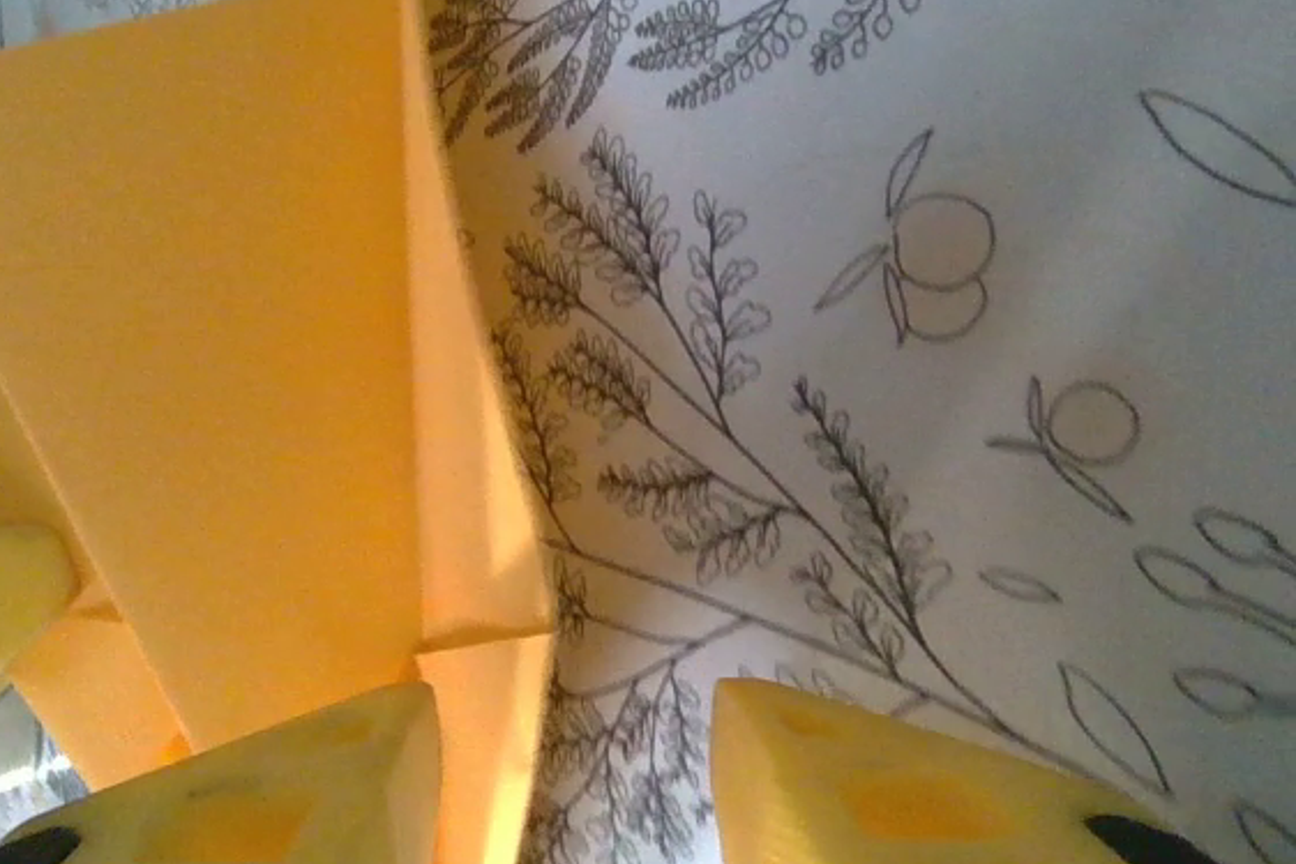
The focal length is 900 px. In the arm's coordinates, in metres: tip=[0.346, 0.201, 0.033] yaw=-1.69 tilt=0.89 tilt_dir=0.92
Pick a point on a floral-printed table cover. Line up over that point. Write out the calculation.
Floral-printed table cover: at (872, 150)
Spot straight below the gripper: (694, 675)
Offset right in the picture: about 0.023 m
Offset up in the picture: about 0.058 m
Picture right, in the arm's axes = (cos(yaw), sin(yaw)) = (cos(-1.69), sin(-1.69)) = (-0.119, -0.993)
Picture up, in the arm's axes = (-sin(yaw), cos(yaw)) = (0.993, -0.119)
Move = offset right * picture right + offset up * picture up = 0.023 * (-0.119, -0.993) + 0.058 * (0.993, -0.119) = (0.055, -0.030) m
New position = tip + move = (0.346, 0.201) + (0.055, -0.030) = (0.401, 0.171) m
Distance to move = sqrt(0.055^2 + (-0.030)^2) = 0.063 m
Lined up before the move (within 0.02 m)? 0.063 >= 0.02, so no
